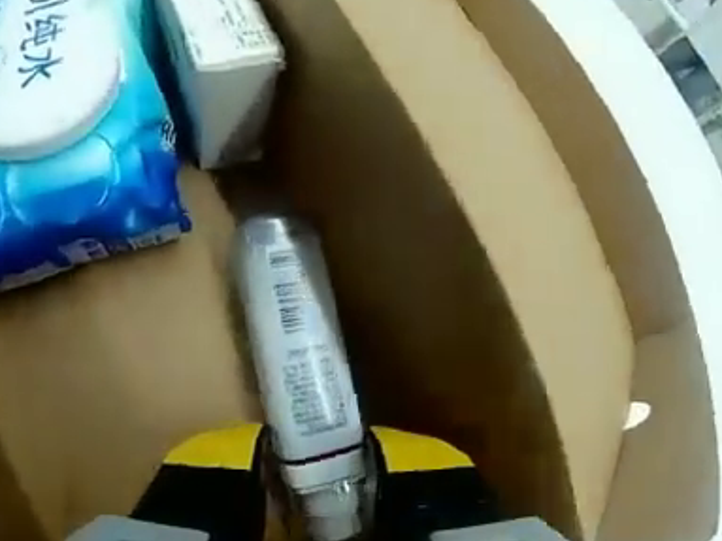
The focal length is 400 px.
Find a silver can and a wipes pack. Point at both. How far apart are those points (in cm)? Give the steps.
Silver can: pixel (293, 338), depth ≈ 9.9 cm
Wipes pack: pixel (40, 110), depth ≈ 8.7 cm
Gap in the image plane ≈ 9.3 cm
Depth gap = 9.9 − 8.7 = 1.2 cm
Distance = √(gap in the image plane² + depth gap²) = √(9.3² + 1.2²) = 9.4 cm
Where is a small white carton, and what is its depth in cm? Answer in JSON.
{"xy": [210, 27], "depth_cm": 10.4}
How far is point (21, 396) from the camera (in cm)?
11.2
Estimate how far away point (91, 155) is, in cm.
9.6
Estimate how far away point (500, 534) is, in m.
0.053
